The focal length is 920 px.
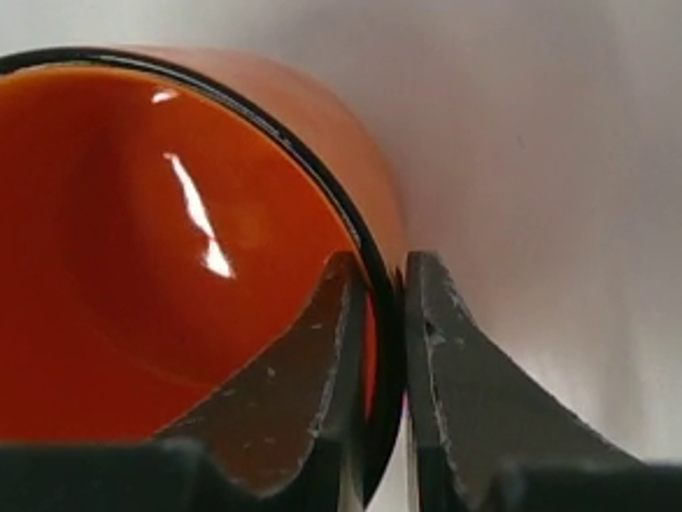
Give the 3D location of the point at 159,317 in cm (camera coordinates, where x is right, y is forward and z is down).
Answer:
(-3.5, 18.3, 1.1)

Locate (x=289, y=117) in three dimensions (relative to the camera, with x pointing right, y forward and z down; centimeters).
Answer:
(-0.7, 13.0, -2.0)

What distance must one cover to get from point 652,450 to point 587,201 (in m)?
0.049

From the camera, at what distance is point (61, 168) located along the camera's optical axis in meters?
0.166

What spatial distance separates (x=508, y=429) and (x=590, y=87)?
0.105 meters

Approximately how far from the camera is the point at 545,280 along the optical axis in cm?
18.4

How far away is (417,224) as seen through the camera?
0.202 m

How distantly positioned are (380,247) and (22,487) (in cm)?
9.5

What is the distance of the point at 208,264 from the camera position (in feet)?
0.597

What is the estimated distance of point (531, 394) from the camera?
9.1 centimetres

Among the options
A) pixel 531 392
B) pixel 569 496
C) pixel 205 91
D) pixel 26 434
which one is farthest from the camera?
pixel 26 434

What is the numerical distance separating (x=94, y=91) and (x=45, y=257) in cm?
3.2

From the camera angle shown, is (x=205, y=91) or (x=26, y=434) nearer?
(x=205, y=91)

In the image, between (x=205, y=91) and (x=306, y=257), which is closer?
(x=205, y=91)

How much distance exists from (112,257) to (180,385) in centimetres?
2.8

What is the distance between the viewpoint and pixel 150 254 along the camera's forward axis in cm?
18.0

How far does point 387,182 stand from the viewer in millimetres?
197

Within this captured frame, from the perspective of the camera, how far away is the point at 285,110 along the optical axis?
0.437 feet

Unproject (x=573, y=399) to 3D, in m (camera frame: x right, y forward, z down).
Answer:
(0.047, 0.184, 0.028)

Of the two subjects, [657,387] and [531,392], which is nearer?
[531,392]

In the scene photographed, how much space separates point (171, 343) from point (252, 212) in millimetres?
30

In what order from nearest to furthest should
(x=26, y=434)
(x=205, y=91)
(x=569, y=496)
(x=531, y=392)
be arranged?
(x=569, y=496) < (x=531, y=392) < (x=205, y=91) < (x=26, y=434)

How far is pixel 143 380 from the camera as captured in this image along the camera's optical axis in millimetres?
180
